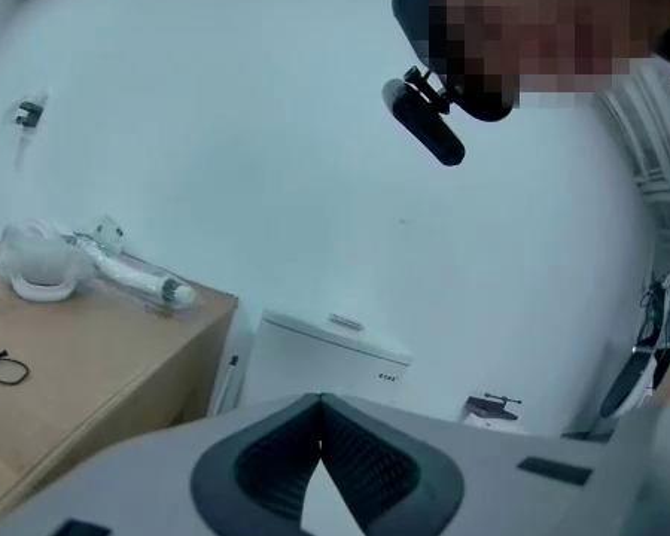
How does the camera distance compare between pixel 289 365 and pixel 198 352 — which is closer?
pixel 198 352

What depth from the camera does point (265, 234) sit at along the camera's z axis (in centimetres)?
62.0

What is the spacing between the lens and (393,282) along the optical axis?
690 mm

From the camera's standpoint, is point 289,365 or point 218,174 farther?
point 218,174

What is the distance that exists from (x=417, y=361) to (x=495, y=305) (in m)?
0.374

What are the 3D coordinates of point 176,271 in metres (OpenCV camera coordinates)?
(-0.473, 0.005, 0.577)

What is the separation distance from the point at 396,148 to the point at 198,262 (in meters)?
0.704

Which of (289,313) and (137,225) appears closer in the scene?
(289,313)

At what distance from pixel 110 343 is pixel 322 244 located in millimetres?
541

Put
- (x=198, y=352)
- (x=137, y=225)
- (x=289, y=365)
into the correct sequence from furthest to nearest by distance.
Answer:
(x=137, y=225), (x=289, y=365), (x=198, y=352)

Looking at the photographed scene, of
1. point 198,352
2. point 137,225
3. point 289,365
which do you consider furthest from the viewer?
point 137,225

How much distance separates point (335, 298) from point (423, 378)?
1.467 feet

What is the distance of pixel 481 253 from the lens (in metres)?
0.742

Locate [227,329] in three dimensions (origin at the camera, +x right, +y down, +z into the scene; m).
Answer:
(-0.310, 0.177, 0.584)

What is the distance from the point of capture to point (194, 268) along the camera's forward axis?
0.587 m

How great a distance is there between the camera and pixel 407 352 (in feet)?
1.623

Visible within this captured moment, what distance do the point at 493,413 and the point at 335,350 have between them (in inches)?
32.74

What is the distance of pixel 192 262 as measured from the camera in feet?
1.922

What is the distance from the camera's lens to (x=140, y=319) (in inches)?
12.31

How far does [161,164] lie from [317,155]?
49.0 cm

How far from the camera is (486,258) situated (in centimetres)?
74.6

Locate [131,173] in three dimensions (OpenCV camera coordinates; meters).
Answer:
(-0.644, -0.323, 0.536)

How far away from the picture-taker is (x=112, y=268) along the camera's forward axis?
0.377 metres
